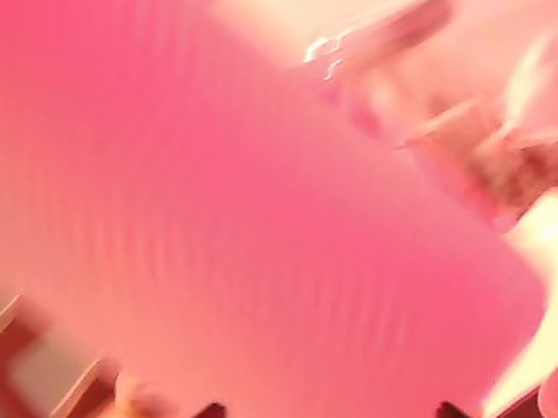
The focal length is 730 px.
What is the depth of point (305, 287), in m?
0.181
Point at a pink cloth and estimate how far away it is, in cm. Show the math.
Location: (42, 98)
Endpoints: (22, 292), (225, 29)
Size in pixels = √((225 - 22)² + (292 - 29)²) = 332 px
True size ≈ 8.6 cm
Depth = focal length × true size / size in pixels = 730 × 8.6 / 332 = 18.9 cm
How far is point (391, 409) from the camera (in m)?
0.186
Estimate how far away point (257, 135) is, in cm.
17.4
